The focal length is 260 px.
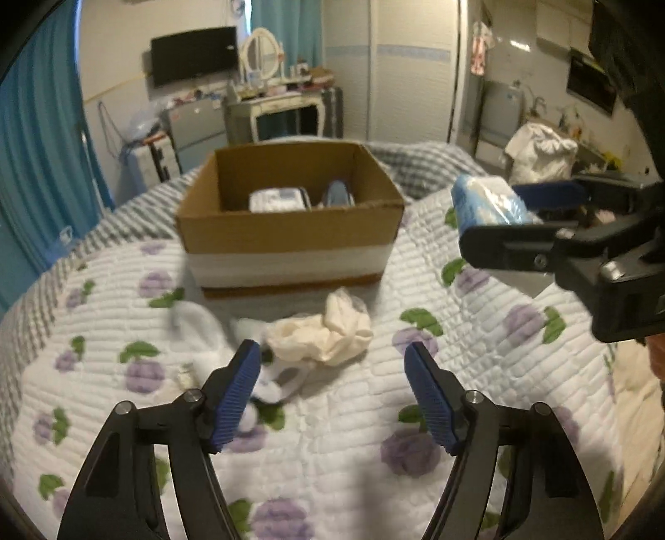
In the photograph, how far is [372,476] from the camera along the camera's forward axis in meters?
0.14

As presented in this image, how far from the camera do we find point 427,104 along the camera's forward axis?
164.7 centimetres

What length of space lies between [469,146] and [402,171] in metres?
2.52

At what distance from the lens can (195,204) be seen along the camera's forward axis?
23.7 centimetres

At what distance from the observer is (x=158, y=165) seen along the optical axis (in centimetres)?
121.4

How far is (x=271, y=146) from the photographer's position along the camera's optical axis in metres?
0.32

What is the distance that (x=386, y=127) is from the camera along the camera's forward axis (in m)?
2.05

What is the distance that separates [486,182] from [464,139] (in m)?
2.44

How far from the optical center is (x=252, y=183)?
35.1 cm

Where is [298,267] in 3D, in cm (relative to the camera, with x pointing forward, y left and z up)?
(25.1, 3.1, 1.2)

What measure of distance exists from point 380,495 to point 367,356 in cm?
12.7

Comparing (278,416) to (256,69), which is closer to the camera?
(278,416)

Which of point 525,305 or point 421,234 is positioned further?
point 421,234

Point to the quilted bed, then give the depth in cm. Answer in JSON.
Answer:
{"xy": [477, 353], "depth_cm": 20.7}

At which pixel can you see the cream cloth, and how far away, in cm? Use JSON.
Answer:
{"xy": [328, 332], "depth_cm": 19.9}

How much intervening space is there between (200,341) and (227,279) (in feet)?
0.28

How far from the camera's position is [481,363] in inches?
7.87

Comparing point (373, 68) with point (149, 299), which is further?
point (373, 68)

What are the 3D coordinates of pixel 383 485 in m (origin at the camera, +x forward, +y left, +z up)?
(0.132, -0.037, -0.141)
